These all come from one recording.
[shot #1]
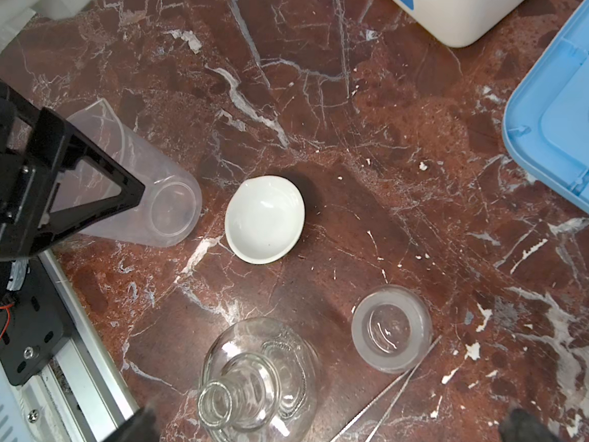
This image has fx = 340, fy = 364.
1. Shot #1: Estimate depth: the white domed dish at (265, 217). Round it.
roughly 28 centimeters
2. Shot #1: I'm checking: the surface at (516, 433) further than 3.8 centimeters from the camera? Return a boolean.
true
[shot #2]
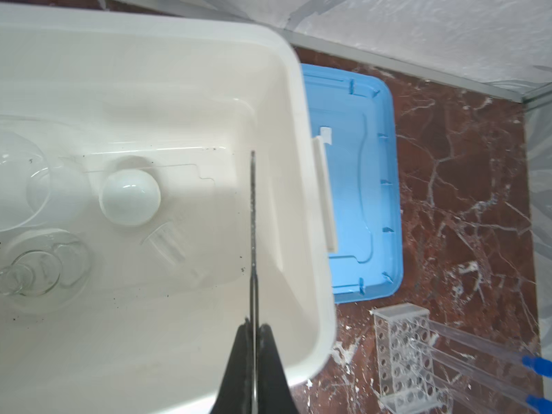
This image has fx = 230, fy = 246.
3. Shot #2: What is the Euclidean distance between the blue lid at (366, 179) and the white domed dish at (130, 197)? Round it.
roughly 35 centimeters
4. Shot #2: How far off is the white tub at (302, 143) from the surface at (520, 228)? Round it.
roughly 60 centimeters
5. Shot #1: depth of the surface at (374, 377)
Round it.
roughly 23 centimeters
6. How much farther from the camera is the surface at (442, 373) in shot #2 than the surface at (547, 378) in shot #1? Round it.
23 centimeters
